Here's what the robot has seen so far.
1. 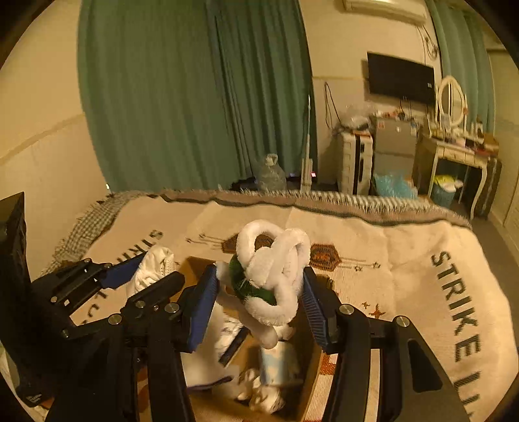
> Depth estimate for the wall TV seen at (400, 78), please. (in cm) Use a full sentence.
The wall TV seen at (400, 78) appears at a camera distance of 113.6 centimeters.
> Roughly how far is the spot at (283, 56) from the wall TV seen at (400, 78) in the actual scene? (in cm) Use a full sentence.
distance from the spot at (283, 56) to the wall TV seen at (400, 78) is roughly 117.0 centimeters
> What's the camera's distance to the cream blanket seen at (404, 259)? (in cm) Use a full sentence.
The range from the camera to the cream blanket seen at (404, 259) is 32.0 centimeters.
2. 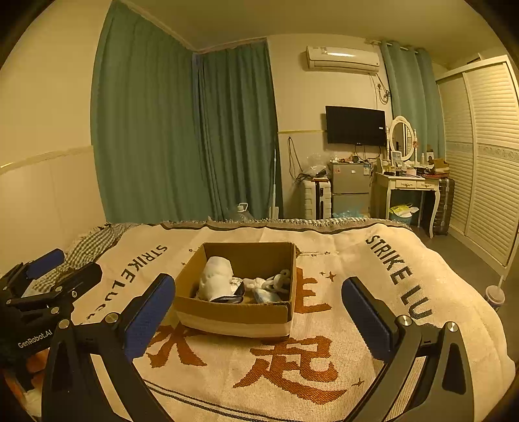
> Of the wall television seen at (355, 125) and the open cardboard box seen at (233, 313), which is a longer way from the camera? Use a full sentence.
As for the wall television seen at (355, 125) and the open cardboard box seen at (233, 313), the farther away is the wall television.
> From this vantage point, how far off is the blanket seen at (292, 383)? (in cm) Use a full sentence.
The estimated depth of the blanket seen at (292, 383) from the camera is 22.6 centimeters.
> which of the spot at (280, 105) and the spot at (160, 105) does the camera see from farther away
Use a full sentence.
Of the spot at (280, 105) and the spot at (160, 105), the camera is farther from the spot at (280, 105).
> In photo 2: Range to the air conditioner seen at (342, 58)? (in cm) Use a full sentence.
The range from the camera to the air conditioner seen at (342, 58) is 153.9 centimeters.
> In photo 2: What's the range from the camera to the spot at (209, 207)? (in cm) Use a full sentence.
The camera is separated from the spot at (209, 207) by 247.2 centimeters.
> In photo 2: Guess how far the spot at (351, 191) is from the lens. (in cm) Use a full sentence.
Judging by eye, the spot at (351, 191) is 181.6 centimeters from the camera.
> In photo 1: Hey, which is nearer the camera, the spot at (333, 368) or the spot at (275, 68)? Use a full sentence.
Between the spot at (333, 368) and the spot at (275, 68), the lens is nearest to the spot at (333, 368).
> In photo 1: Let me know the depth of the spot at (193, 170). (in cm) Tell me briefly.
The camera depth at the spot at (193, 170) is 155.4 centimeters.
